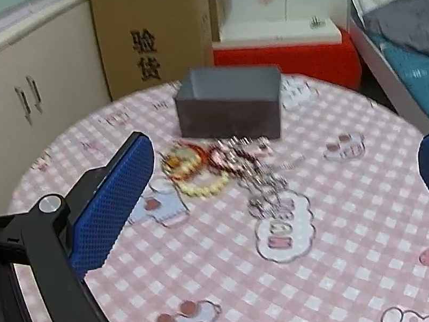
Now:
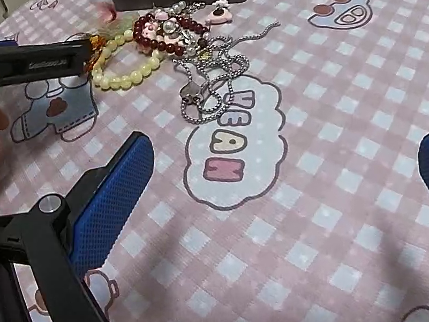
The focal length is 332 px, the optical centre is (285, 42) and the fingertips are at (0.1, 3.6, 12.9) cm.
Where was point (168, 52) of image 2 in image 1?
[233, 174]
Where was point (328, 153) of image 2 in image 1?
[339, 233]
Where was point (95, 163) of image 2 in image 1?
[195, 241]
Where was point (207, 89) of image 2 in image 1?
[263, 198]
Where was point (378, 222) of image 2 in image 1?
[367, 266]
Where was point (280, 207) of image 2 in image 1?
[313, 260]
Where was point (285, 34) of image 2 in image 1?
[309, 164]
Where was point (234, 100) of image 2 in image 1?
[281, 205]
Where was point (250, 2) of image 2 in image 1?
[283, 141]
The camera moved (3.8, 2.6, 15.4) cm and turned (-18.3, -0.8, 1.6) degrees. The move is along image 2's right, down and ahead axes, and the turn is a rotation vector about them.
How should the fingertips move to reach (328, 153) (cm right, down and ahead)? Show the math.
Match in image 1: (339, 233)
Lens distortion: too large to triangulate
Depth by eye ~ 17.9 cm
Right of the camera ~ 2.4 cm
Down from the camera ~ 6.3 cm
From the fingertips = (right, down, depth) - fingertips = (2.4, 6.3, 17.9) - (0.1, 3.6, 12.9) = (2.3, 2.7, 5.0) cm
If I closed now, would that point be between the fingertips? no
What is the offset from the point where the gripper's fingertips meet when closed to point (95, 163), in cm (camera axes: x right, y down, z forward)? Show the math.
Match in image 1: (195, 241)
Lens distortion: too large to triangulate
Depth by eye ~ 17.5 cm
Right of the camera ~ -12.1 cm
Down from the camera ~ 7.7 cm
From the fingertips = (right, down, depth) - fingertips = (-12.1, 7.7, 17.5) - (0.1, 3.6, 12.9) = (-12.2, 4.1, 4.6) cm
If I closed now, would that point be between the fingertips? no
